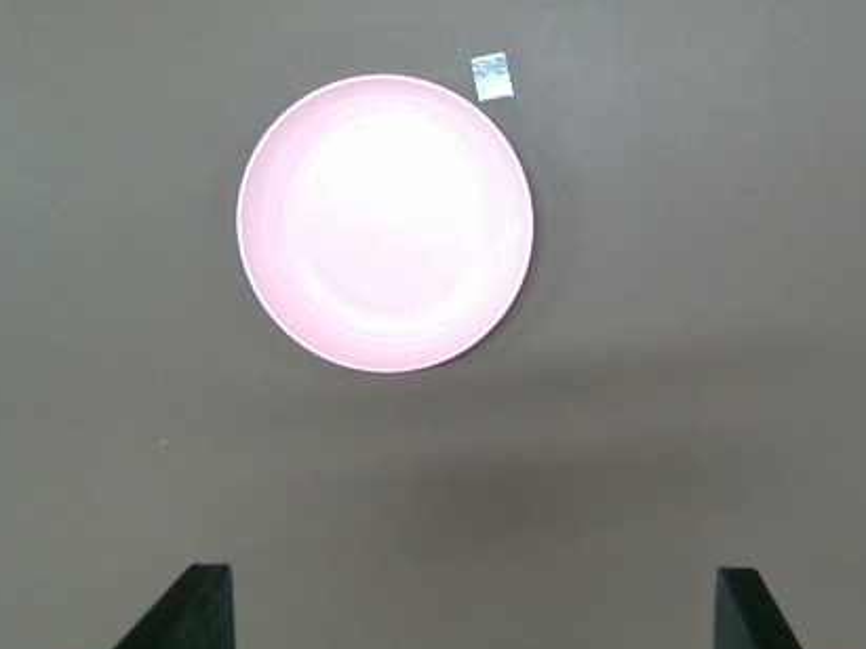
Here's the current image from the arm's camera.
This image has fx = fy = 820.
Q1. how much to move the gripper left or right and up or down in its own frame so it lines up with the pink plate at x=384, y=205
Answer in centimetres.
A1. left: 8.9 centimetres, then up: 7.6 centimetres

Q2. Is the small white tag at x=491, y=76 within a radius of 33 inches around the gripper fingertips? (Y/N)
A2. Y

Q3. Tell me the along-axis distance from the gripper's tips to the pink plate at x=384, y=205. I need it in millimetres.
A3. 403 millimetres

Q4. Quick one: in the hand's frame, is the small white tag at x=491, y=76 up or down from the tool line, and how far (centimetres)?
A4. up: 16.3 centimetres

